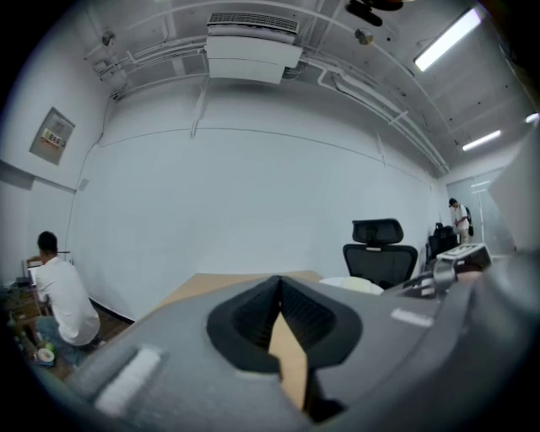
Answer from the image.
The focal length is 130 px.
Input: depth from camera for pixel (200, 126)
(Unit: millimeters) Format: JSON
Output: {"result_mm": 1019}
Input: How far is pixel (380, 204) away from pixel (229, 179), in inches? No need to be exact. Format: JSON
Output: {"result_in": 71}
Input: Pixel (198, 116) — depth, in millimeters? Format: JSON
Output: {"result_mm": 1018}
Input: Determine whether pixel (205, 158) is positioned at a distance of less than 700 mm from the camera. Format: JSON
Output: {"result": false}
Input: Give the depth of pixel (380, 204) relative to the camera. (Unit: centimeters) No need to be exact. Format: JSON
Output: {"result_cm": 136}
